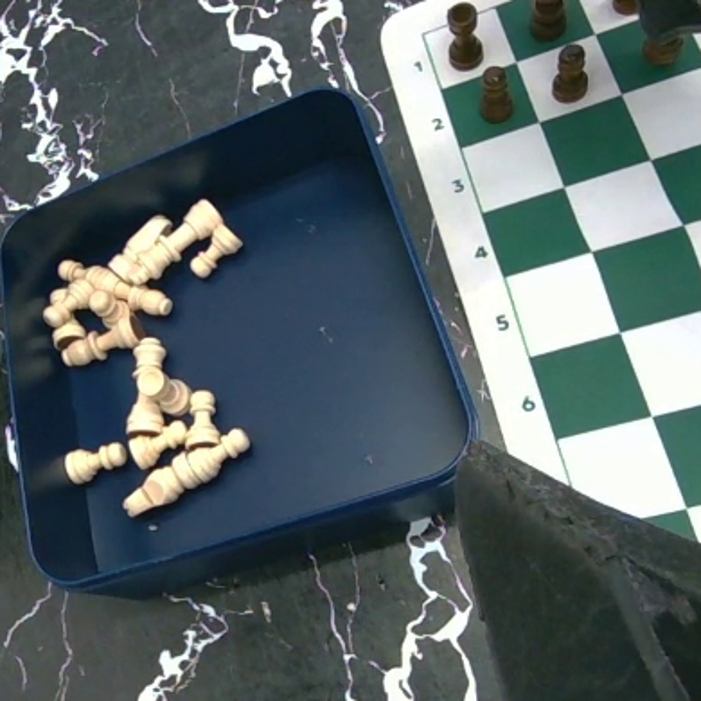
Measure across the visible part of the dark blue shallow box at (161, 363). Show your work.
Real size: about 19.7 cm
Opposite edges: (13, 407), (426, 287)
Size in the image = sqrt((426 - 13)^2 + (407 - 287)^2) = 430 px
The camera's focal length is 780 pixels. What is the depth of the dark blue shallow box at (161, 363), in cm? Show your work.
Distance from the camera = focal length * real size / size in the image = 780 * 19.7 / 430 = 35.7 cm
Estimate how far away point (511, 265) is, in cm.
34.3
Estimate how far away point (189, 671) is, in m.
0.336
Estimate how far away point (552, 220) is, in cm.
34.4
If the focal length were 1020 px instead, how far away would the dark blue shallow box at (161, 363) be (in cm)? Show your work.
Distance from the camera = focal length * real size / size in the image = 1020 * 19.7 / 430 = 46.7 cm
